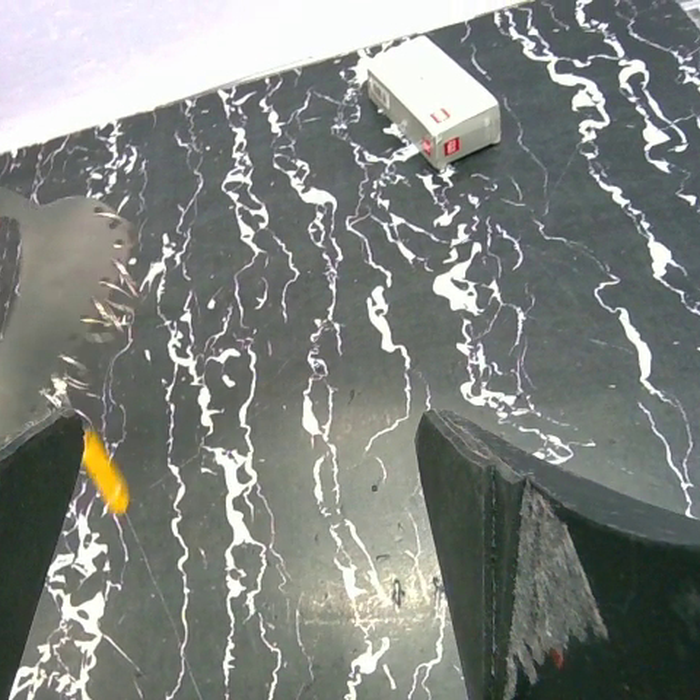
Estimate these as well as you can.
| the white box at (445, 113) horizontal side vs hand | right |
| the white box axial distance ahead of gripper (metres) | 0.32 |
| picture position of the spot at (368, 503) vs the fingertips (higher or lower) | lower |
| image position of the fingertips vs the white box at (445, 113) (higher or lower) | lower |
